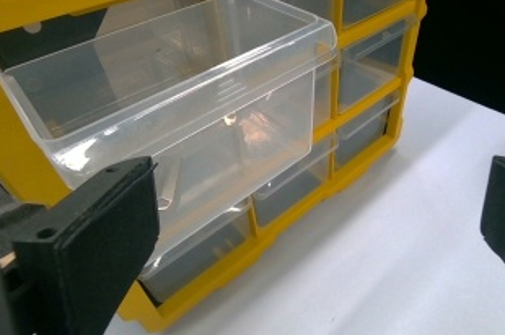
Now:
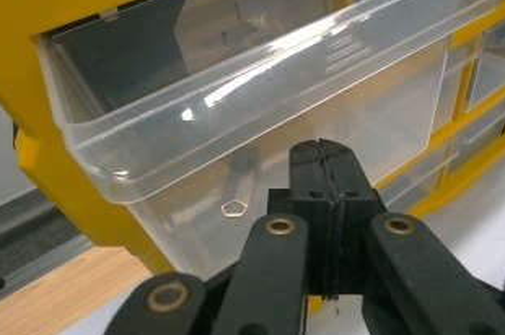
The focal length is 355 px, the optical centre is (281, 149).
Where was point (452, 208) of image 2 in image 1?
[344, 195]
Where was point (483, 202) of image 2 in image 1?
[369, 189]
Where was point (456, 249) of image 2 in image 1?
[347, 226]
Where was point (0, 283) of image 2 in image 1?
out of view
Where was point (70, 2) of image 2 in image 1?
[3, 18]
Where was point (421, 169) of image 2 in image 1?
[307, 159]
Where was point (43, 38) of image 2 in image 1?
out of view
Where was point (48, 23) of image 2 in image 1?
out of view
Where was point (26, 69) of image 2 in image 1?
out of view
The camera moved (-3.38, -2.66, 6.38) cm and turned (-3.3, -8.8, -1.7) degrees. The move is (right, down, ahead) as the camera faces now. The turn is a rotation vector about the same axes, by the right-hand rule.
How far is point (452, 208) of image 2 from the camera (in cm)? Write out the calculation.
In image 1: (344, 195)
Lens distortion: small
With the camera's turn undone = (344, 195) rotated by (3.3, 8.8, 1.7) degrees = (401, 178)
Parallax in x = 401 - 452 = -51 px
Pixels from centre = 401 - 281 = 120 px
Depth = (focal length · move right - pixels from centre · move ahead) / parallax = (355 · (-3.38) - 120 · 6.38) / (-51) = (-1199.9 - 765.6) / (-51) = -1965.5 / (-51) = 38.5 cm
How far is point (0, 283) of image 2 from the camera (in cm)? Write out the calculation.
In image 1: out of view, so can't triangulate
Depth ≈ 110.3 cm
